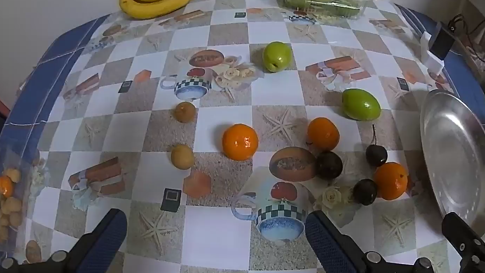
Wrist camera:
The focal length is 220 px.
- Would moving the gripper rightward in the image take it from the green oval fruit at (361, 105) toward the small tan round fruit at (182, 154)?
A. no
B. yes
- A
- Going by the picture, should the green oval fruit at (361, 105) be shifted right or left to make it less off-centre?
A. right
B. left
- B
- If paint floods the photo upward from the bottom, does the green oval fruit at (361, 105) stay clear of it longer than the small tan round fruit at (182, 154)?
A. yes
B. no
- A
